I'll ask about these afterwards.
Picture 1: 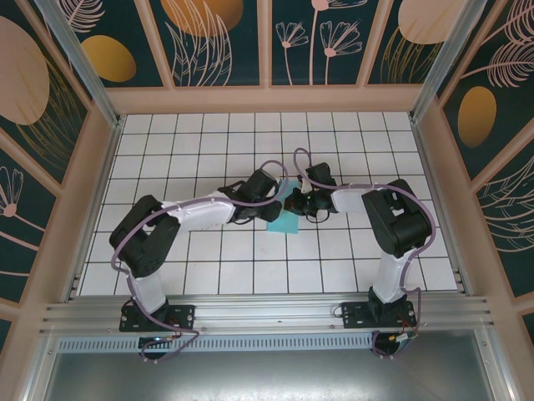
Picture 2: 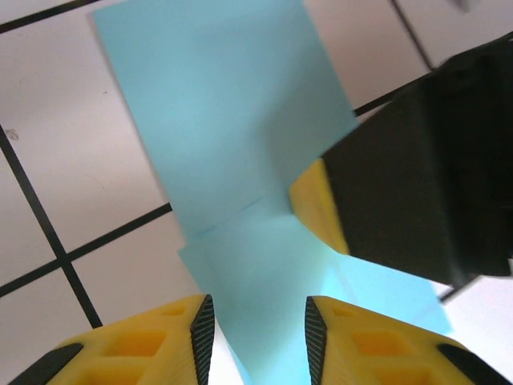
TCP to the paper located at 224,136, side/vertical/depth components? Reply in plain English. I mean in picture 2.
It needs 0.6 inches to the left, 1.2 inches up and 2.8 inches forward.
